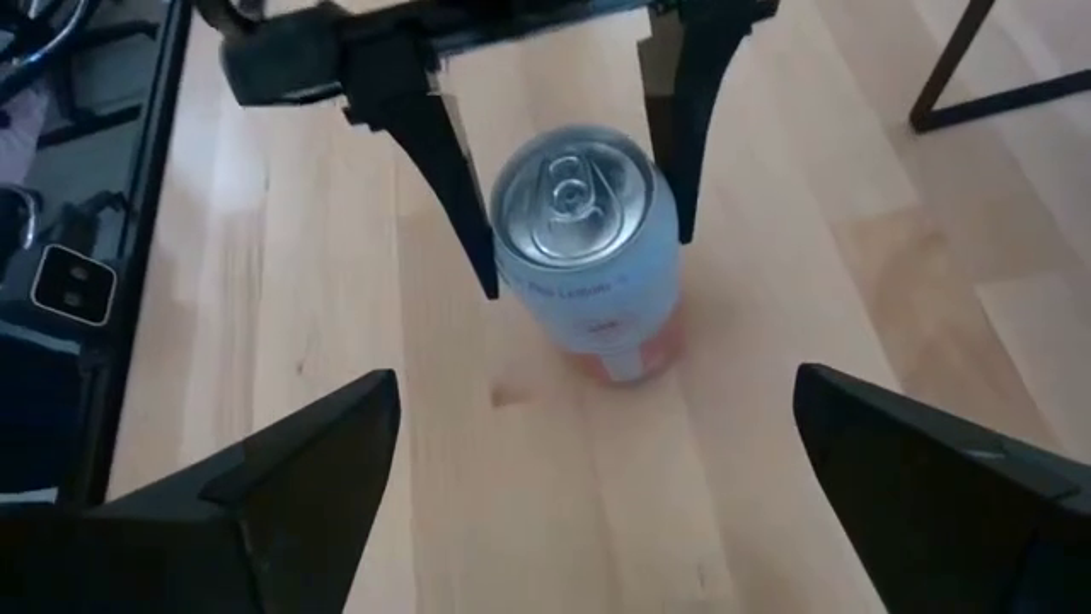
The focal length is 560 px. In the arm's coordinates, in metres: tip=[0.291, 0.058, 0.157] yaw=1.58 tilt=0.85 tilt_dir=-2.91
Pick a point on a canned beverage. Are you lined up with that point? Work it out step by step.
Canned beverage: at (585, 215)
Where the gripper would land if lowered straight down: (657, 505)
Offset right in the image: about -0.007 m
Offset up in the image: about 0.074 m
Image right, in the arm's axes = (cos(yaw), sin(yaw)) = (cos(1.58), sin(1.58)) = (-0.009, 1.000)
Image up, in the arm's axes = (-sin(yaw), cos(yaw)) = (-1.000, -0.009)
Move = offset right * image right + offset up * image up = -0.007 * (-0.009, 1.000) + 0.074 * (-1.000, -0.009) = (-0.074, -0.008) m
New position = tip + move = (0.291, 0.058) + (-0.074, -0.008) = (0.217, 0.050) m
Distance to move = sqrt((-0.074)^2 + (-0.008)^2) = 0.074 m
Lined up (within 0.02 m)? 0.074 >= 0.02, so no
